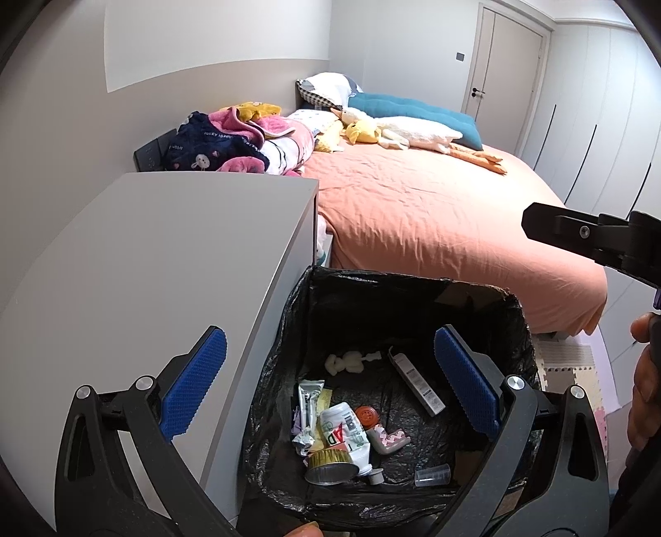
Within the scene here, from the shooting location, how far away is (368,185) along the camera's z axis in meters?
0.99

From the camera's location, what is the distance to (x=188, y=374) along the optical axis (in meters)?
0.07

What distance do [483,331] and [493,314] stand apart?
4.1 centimetres

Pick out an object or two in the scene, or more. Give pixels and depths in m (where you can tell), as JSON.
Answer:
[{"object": "clear small cup", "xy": [432, 475]}, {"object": "orange cap", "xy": [368, 415], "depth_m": 0.388}, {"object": "orange sheet", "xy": [434, 207], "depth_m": 0.927}, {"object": "foil cup", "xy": [331, 467], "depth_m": 0.287}, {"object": "grey cabinet", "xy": [157, 256], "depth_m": 0.264}, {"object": "white plastic bottle", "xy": [345, 434], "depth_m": 0.353}]

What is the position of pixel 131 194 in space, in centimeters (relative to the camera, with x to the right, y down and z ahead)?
(-39.4, -13.4, 37.0)

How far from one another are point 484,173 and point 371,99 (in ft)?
3.30

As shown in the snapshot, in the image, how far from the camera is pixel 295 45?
122.2cm

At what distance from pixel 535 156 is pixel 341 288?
3183 mm

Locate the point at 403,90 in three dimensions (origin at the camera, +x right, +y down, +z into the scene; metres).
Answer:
(0.782, -1.895, 2.249)

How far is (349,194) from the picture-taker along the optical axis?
92.5cm

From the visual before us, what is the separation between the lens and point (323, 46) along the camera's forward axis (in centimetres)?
181.1

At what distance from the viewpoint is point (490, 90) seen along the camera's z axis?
1991 mm

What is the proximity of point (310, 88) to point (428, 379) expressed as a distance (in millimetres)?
1800

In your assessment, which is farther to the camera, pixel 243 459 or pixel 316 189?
pixel 316 189

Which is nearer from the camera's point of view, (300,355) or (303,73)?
(300,355)

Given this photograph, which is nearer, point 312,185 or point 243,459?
point 243,459

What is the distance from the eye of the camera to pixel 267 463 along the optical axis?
0.21 meters

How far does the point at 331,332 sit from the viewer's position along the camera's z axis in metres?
0.44
